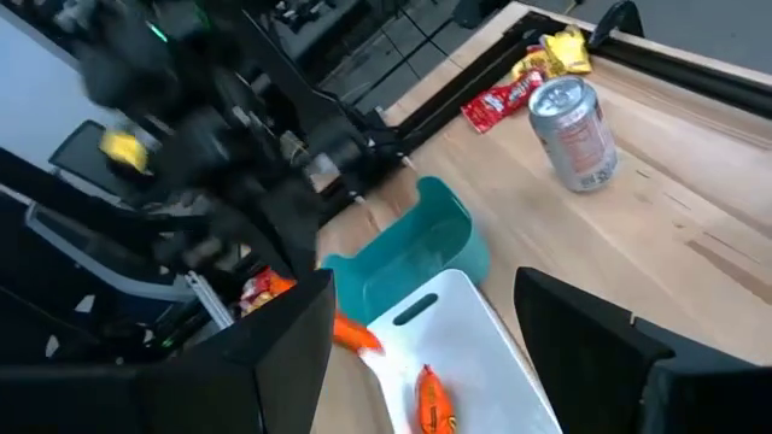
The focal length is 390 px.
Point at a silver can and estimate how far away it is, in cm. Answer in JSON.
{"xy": [563, 107], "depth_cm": 36.9}
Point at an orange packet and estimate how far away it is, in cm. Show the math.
Pixel: (436, 405)
Edges: (417, 399), (449, 399)
Apparent size = 449 - 417 = 32 px
True size: about 3.1 cm
Depth = focal length * true size / apparent size = 390 * 3.1 / 32 = 37.8 cm
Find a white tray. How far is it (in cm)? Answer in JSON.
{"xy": [454, 338], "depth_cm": 43.3}
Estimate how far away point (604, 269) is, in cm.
38.5
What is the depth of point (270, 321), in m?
0.073
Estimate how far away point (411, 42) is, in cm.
287.5
